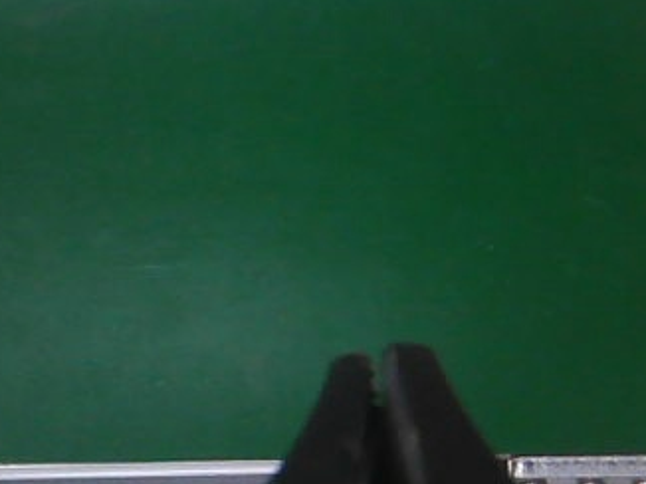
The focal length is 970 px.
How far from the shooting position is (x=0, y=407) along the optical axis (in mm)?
261

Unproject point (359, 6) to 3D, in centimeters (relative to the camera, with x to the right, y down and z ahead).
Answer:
(1.1, -7.2, 29.4)

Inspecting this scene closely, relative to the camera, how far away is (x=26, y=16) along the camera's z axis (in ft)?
0.987

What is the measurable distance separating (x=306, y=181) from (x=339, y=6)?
0.191 ft

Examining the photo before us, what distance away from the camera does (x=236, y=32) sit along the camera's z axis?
29.4 centimetres

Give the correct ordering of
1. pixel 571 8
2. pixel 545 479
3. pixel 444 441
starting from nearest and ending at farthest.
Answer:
pixel 444 441, pixel 545 479, pixel 571 8

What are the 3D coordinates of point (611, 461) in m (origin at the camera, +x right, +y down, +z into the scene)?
(0.071, 0.054, 0.243)

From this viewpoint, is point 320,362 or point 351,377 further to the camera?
point 320,362

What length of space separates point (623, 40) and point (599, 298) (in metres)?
0.081

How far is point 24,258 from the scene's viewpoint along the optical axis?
27.5 centimetres

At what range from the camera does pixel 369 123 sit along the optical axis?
28.1cm

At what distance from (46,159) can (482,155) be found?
0.410ft

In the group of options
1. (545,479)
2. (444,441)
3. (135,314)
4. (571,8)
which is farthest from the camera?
(571,8)

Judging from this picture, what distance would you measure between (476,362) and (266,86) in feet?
0.332

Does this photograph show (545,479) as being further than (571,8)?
No

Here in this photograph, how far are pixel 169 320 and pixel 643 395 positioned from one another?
0.125 m

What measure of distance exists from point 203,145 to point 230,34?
37mm

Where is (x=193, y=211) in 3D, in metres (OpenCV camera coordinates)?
(-0.036, -0.009, 0.276)

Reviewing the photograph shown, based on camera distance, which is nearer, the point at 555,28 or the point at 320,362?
the point at 320,362

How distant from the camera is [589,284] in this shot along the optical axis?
259 millimetres

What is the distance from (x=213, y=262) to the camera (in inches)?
10.65

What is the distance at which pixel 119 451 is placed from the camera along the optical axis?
254 mm

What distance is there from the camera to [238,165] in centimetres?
28.0
